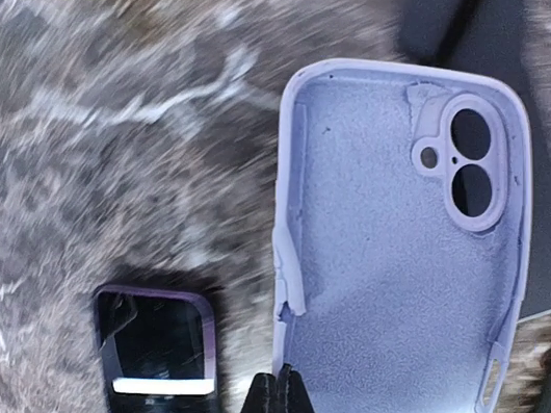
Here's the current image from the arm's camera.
The 3D distance between the case at [398, 267] and pixel [160, 406] comes to 155 mm.
Between pixel [268, 51] and the case at [398, 267], the one that lies farther from the camera is pixel [268, 51].
Pixel [127, 210] is at a depth of 190 mm.
The camera sees pixel [160, 406] at a depth of 170 mm.
